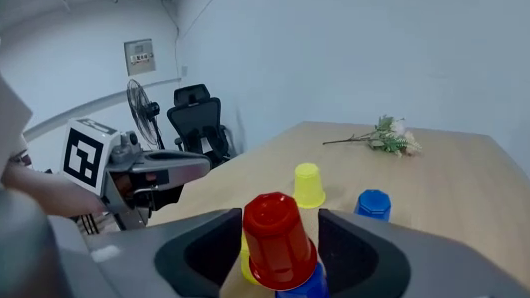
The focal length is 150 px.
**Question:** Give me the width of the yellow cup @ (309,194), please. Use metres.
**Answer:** ~0.054 metres

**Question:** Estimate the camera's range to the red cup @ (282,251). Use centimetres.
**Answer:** ~9.0 centimetres

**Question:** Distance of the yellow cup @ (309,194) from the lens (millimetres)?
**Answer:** ~295 millimetres

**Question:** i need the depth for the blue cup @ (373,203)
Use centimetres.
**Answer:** ~18.5 centimetres

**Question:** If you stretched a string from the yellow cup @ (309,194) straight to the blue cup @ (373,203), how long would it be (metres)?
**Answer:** ~0.134 metres

